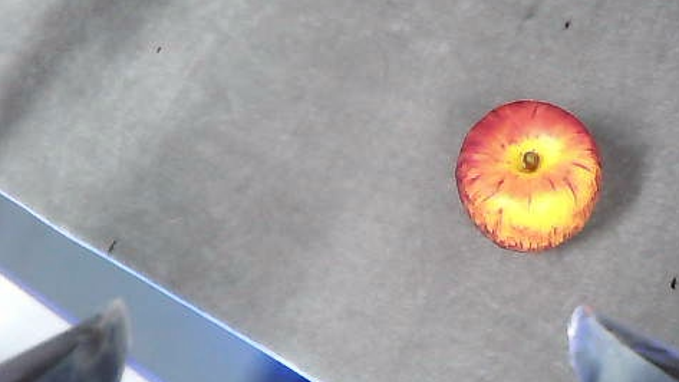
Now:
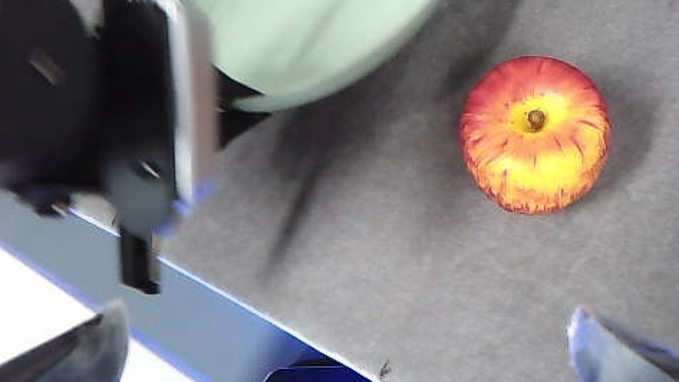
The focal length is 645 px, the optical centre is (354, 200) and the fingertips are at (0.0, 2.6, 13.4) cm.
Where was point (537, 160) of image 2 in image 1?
[532, 199]
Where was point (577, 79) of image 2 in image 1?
[570, 124]
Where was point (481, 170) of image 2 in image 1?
[477, 207]
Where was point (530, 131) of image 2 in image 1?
[525, 171]
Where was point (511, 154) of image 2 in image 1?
[507, 193]
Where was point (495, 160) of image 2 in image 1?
[491, 198]
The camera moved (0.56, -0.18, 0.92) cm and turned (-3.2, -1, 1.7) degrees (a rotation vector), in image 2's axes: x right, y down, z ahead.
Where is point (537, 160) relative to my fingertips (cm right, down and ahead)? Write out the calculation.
Same point in image 1: (532, 199)
Lens distortion: small
Without the rotation = (532, 199) rotated by (3.2, 1, -1.7) degrees = (544, 157)
Disparity in x = 544 − 537 = 7 px, too small to triangulate
Depth by eye ≈ 28.4 cm
Right of the camera = (x − centre x) × depth ÷ focal length = (537 − 354) × 28.4 ÷ 645 = 8.1 cm
Down from the camera = (y − centre y) × depth ÷ focal length = (160 − 200) × 28.4 ÷ 645 = -1.8 cm
From the fingertips = (right, down, depth) − fingertips = (8.1, -1.8, 28.4) − (0.0, 2.6, 13.4) = (8.1, -4.4, 15.0) cm
Between the fingers? no
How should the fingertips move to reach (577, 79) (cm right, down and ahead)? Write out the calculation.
Same point in image 1: (570, 124)
Lens distortion: small
Without the rotation = (570, 124) rotated by (3.2, 1, -1.7) degrees = (582, 80)
Disparity in x = 582 − 577 = 5 px, too small to triangulate
Depth by eye ≈ 29.0 cm
Right of the camera = (x − centre x) × depth ÷ focal length = (577 − 354) × 29.0 ÷ 645 = 10.0 cm
Down from the camera = (y − centre y) × depth ÷ focal length = (79 − 200) × 29.0 ÷ 645 = -5.4 cm
From the fingertips = (right, down, depth) − fingertips = (10.0, -5.4, 29.0) − (0.0, 2.6, 13.4) = (10.0, -8.0, 15.6) cm
Between the fingers? no
